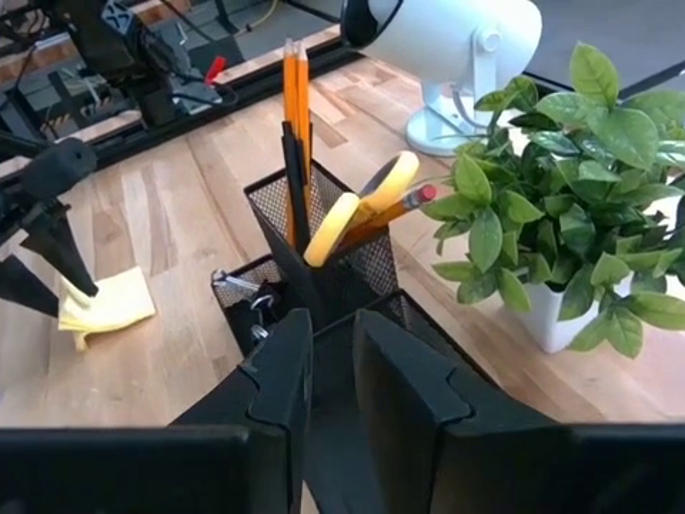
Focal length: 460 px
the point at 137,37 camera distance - 54 centimetres
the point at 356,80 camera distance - 65 centimetres
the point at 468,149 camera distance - 28 centimetres
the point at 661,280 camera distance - 21 centimetres
